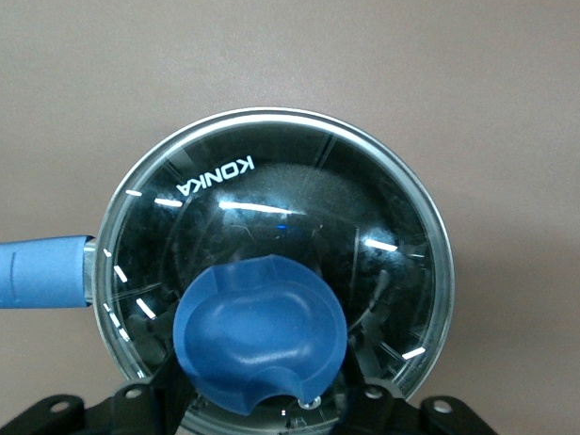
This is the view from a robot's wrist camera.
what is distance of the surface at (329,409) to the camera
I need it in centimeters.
16.3
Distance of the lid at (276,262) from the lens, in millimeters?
132
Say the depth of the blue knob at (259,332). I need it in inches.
4.8
